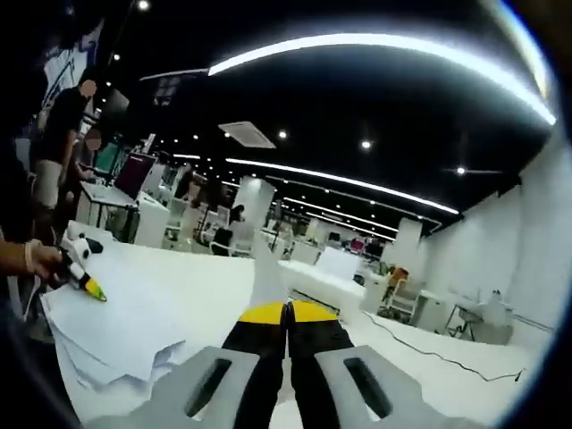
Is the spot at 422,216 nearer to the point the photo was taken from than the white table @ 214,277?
nope

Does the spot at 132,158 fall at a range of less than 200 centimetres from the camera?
yep

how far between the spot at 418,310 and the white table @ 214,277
~3254 millimetres

